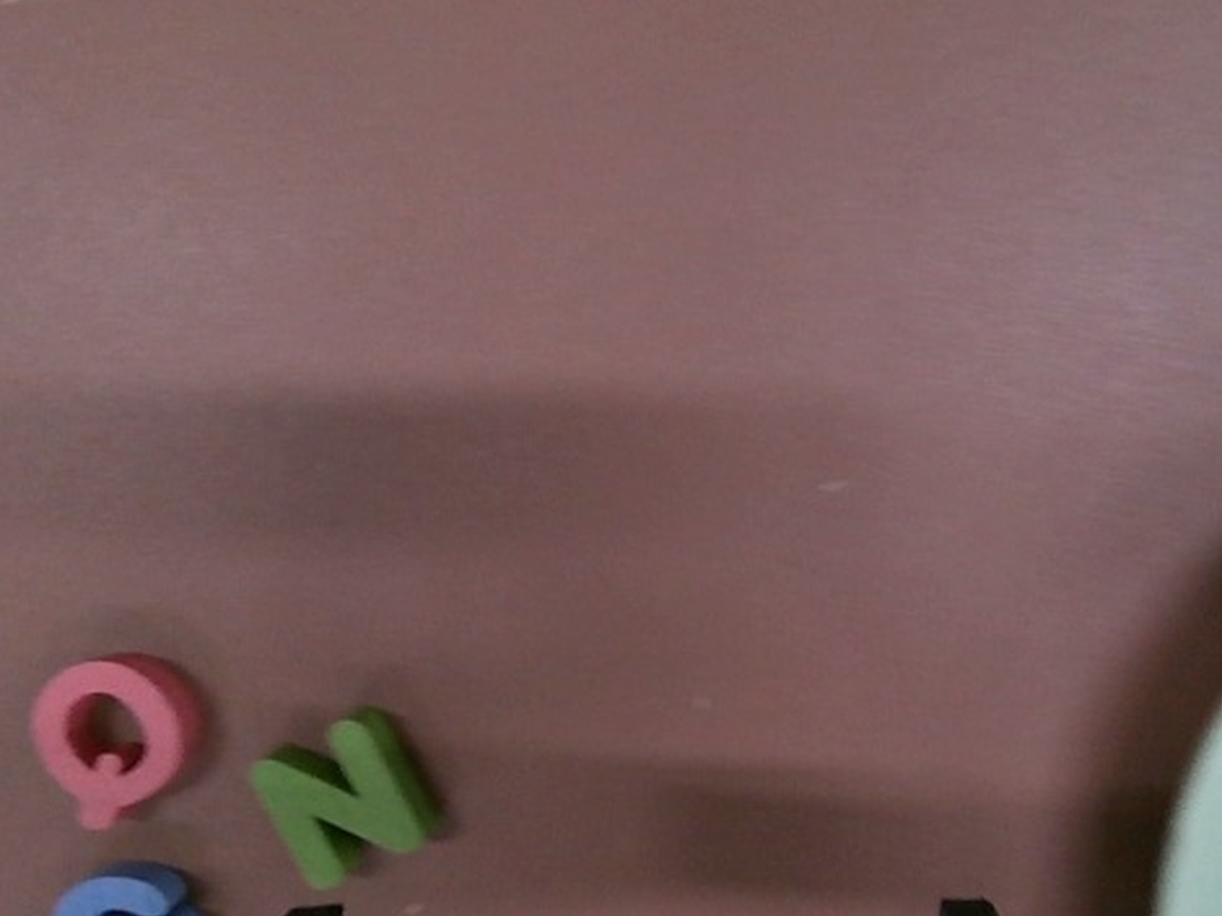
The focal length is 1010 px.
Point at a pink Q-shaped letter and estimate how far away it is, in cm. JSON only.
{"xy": [99, 777], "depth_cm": 21.4}
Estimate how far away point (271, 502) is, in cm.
20.9
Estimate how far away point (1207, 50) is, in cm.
18.4
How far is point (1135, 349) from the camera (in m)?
0.193
